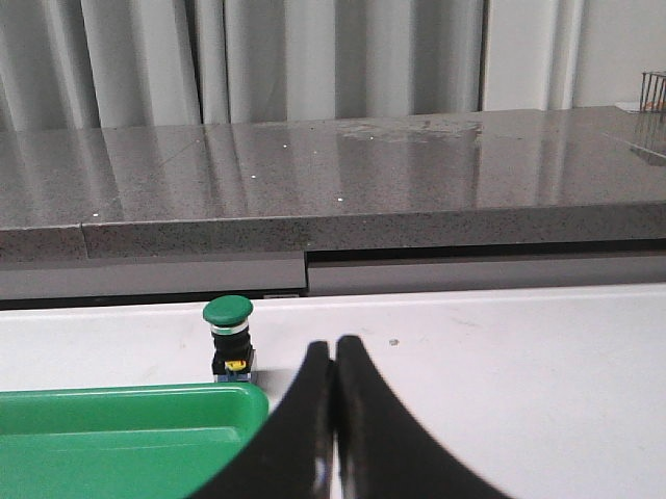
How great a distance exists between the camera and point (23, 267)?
55.7 cm

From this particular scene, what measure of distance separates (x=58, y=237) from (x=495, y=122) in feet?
2.574

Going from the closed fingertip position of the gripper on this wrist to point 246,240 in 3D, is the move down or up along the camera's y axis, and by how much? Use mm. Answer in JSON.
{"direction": "up", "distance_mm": 29}

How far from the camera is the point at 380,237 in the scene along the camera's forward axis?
532 mm

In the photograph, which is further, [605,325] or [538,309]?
[538,309]

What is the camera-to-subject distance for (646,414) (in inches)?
14.94

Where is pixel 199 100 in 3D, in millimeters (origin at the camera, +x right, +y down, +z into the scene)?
(-286, -301, 1129)

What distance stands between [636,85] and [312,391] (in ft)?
4.100

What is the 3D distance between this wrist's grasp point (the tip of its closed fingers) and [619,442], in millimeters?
328

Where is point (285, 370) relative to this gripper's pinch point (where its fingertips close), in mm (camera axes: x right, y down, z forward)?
(-41, 84, 332)

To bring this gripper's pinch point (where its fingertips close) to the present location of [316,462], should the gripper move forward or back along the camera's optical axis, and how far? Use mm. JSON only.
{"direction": "back", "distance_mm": 48}

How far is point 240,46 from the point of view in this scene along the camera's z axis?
1066mm

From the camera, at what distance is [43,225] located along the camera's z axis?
1.756 ft

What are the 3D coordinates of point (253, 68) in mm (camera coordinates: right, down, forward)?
(-163, -362, 1098)

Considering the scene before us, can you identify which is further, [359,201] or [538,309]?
[359,201]

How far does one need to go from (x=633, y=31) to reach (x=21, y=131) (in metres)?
1.307

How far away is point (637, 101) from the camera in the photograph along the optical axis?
1106 millimetres

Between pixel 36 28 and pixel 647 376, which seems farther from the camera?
pixel 36 28

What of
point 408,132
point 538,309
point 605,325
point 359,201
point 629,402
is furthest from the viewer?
point 408,132

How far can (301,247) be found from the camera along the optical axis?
537 millimetres

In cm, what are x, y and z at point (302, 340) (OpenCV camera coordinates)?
(-2.6, 9.9, 49.1)

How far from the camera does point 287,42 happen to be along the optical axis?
3.648 feet

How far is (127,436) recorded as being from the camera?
38.2 cm

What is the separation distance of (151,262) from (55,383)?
152 millimetres

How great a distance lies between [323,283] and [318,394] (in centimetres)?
48.2

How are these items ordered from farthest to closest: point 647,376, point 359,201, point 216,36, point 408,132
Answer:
point 216,36, point 408,132, point 359,201, point 647,376

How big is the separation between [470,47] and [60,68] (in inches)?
34.05
